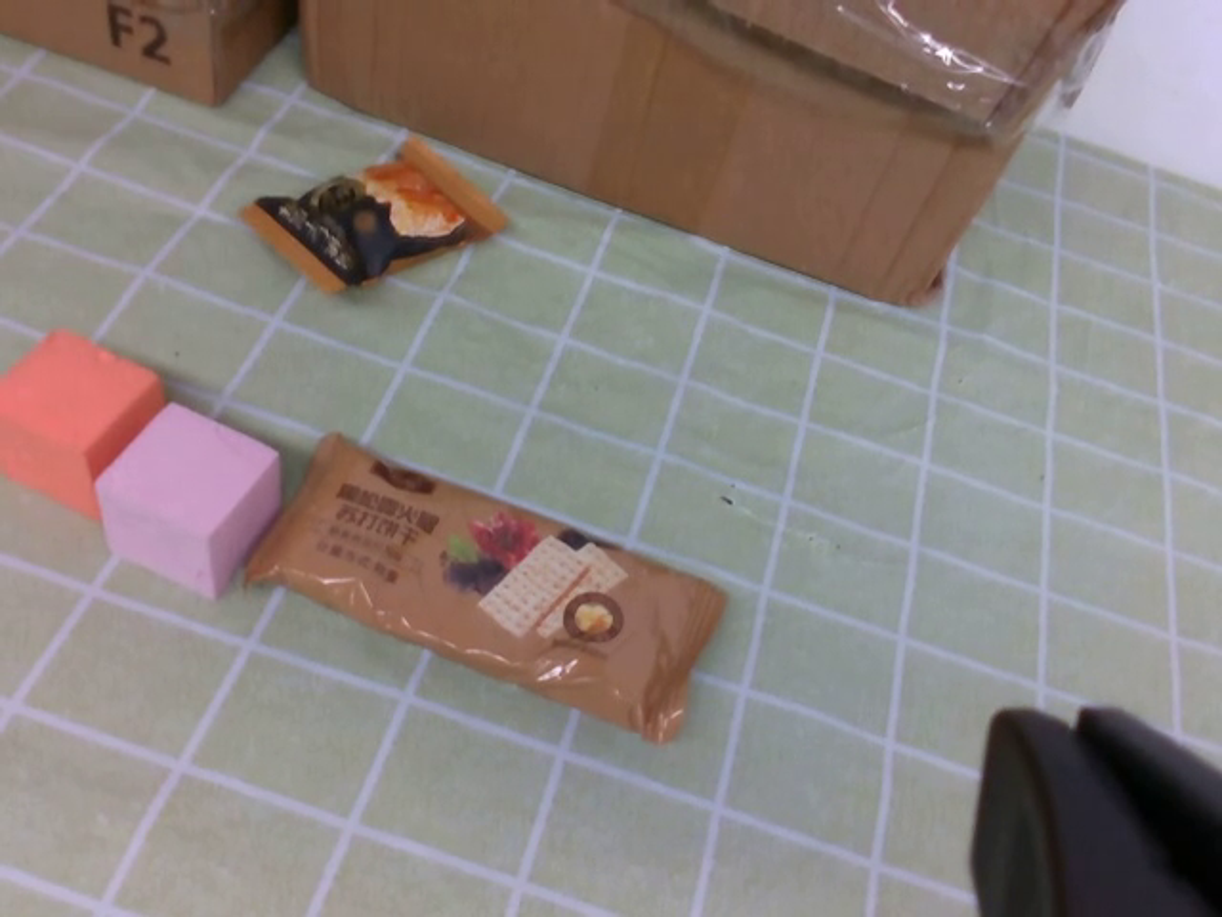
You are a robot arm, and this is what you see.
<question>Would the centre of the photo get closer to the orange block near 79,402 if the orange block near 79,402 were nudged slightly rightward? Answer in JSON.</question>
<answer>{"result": "yes"}</answer>
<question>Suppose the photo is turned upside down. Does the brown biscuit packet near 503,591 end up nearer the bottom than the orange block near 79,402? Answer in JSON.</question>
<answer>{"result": "no"}</answer>
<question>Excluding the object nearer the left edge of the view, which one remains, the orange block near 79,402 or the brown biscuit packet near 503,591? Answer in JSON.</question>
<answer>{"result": "the brown biscuit packet"}</answer>
